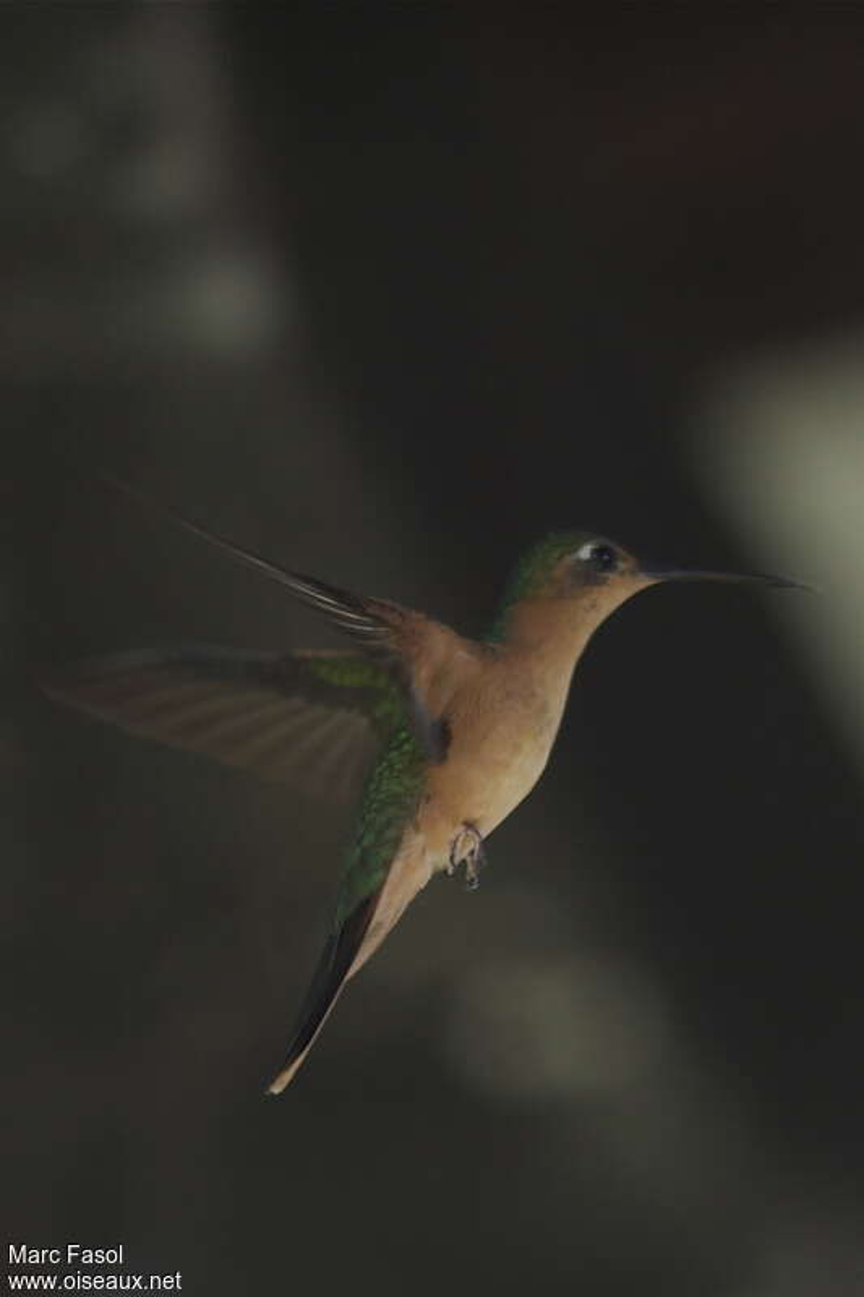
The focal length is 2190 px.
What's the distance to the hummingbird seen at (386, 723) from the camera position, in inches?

Approximately 14.8 in

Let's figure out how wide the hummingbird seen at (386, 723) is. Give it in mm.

Approximately 120 mm

